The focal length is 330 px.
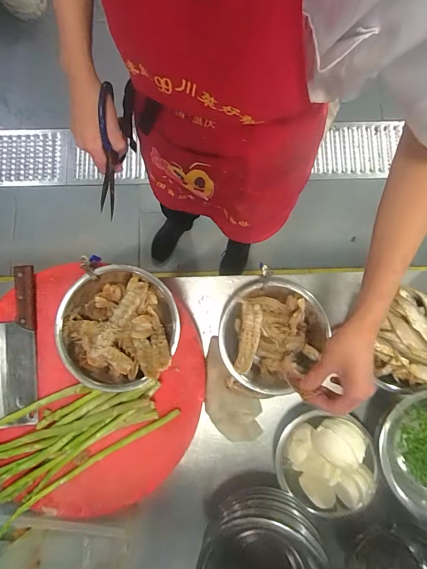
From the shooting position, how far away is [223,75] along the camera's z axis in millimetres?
323

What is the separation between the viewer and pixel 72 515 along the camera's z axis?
63.3 centimetres

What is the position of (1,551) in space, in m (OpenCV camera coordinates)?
(-0.366, 0.457, 0.610)

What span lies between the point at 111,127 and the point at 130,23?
0.17 meters

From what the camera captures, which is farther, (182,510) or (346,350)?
(182,510)

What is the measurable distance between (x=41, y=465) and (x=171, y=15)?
0.70 metres

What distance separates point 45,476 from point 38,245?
1.27 m

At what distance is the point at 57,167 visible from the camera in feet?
5.45

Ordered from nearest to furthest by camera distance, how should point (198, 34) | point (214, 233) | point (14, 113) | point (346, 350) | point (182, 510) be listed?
point (198, 34) < point (346, 350) < point (182, 510) < point (214, 233) < point (14, 113)

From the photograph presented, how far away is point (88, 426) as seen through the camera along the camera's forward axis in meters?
0.60

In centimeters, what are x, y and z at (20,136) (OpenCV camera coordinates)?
(-101.8, -78.4, 168.4)

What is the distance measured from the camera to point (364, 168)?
5.320 feet

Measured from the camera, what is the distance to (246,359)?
2.159ft

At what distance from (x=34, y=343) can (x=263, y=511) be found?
528 mm

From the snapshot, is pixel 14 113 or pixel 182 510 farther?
pixel 14 113

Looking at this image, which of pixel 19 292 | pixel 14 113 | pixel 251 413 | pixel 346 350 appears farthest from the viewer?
pixel 14 113

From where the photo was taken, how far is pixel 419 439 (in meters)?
0.66

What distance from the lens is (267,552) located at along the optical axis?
2.037 ft

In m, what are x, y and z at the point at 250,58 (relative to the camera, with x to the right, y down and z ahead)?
(0.035, -0.213, 0.293)

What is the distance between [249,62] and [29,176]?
171.3 centimetres

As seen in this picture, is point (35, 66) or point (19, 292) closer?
point (19, 292)

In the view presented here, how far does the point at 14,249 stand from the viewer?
1.60m

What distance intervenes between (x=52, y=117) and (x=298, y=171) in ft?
6.05
